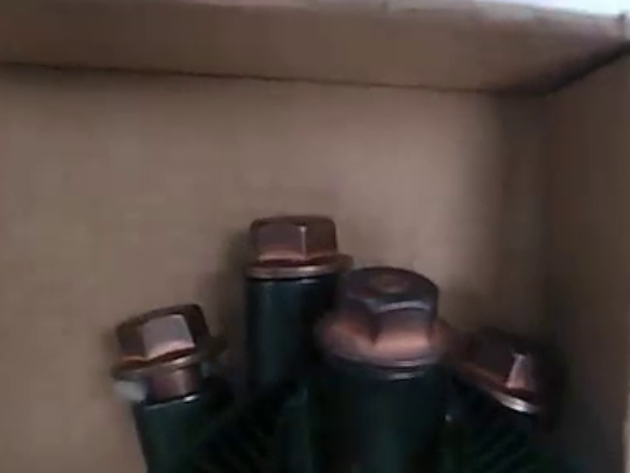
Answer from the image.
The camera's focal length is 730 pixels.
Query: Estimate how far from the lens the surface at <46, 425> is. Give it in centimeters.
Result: 13.5 centimeters
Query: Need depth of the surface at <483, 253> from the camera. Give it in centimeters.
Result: 12.6 centimeters
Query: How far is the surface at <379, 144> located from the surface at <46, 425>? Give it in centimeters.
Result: 7.8 centimeters
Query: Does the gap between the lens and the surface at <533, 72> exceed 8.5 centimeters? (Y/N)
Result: Y
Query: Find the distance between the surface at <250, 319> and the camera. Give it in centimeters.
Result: 11.6 centimeters
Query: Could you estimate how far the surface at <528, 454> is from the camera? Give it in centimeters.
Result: 10.0 centimeters
